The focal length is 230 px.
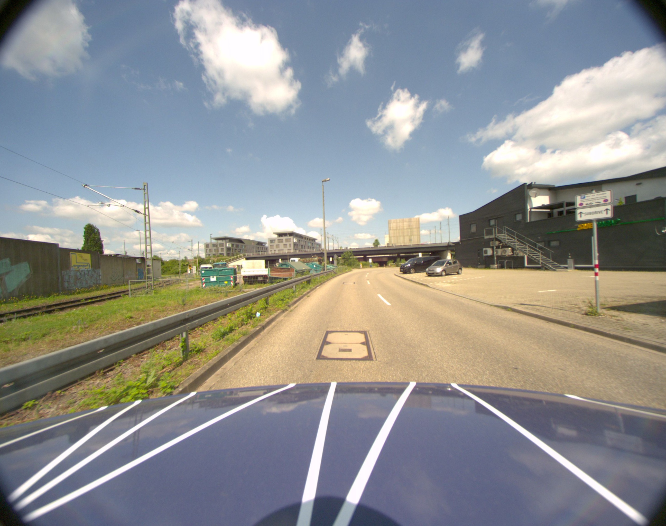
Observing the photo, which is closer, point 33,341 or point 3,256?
point 33,341

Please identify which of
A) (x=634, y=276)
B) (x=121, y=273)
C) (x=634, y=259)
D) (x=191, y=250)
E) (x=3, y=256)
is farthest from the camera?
(x=191, y=250)

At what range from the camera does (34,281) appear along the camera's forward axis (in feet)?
51.3

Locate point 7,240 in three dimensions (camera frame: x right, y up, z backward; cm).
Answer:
(-1967, 151, -1409)

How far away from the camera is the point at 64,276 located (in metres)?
18.1

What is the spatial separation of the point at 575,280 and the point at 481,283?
19.0 ft

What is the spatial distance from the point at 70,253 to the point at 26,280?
4616 millimetres

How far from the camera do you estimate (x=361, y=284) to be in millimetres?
19626

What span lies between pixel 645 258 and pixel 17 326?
3303cm

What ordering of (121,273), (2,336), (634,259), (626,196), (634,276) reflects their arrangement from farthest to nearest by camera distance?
(121,273) > (626,196) > (634,259) > (634,276) > (2,336)

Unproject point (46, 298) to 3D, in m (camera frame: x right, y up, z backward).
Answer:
(-20.06, -2.31, -16.31)

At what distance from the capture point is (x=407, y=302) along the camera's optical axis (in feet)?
33.3

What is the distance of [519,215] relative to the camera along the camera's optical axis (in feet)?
80.2

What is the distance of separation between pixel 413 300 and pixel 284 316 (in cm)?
591

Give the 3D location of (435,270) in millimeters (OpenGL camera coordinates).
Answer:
(9136, -438, -21180)

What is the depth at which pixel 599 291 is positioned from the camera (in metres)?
10.3

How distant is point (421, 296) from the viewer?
12015 mm

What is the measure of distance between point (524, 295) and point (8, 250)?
2854 cm

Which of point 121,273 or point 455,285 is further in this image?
point 121,273

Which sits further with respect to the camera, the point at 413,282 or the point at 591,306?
the point at 413,282

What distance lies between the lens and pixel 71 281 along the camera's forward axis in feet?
62.0

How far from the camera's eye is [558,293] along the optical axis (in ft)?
34.4

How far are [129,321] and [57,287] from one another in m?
16.3
